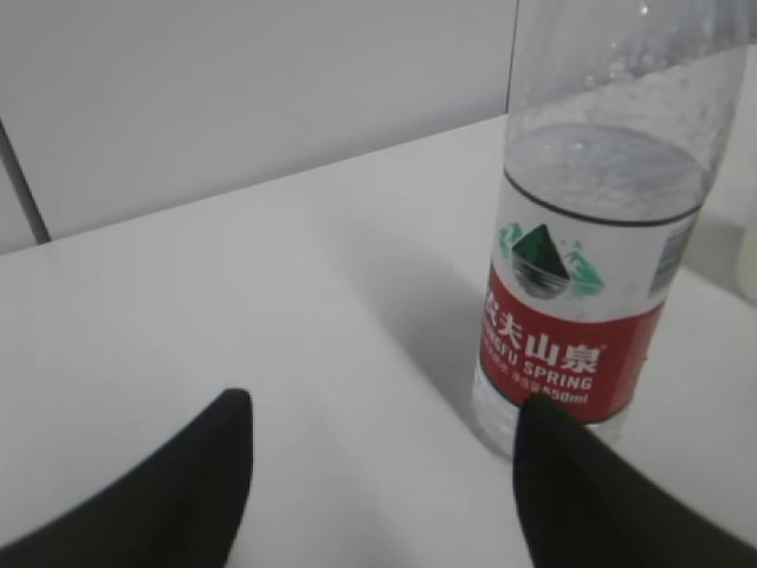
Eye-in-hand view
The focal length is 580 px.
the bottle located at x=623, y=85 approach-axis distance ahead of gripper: 7 centimetres
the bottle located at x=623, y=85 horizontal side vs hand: right
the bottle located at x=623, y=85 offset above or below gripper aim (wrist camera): 6 centimetres up
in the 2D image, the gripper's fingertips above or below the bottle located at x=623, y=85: below
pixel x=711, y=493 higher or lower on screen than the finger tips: lower
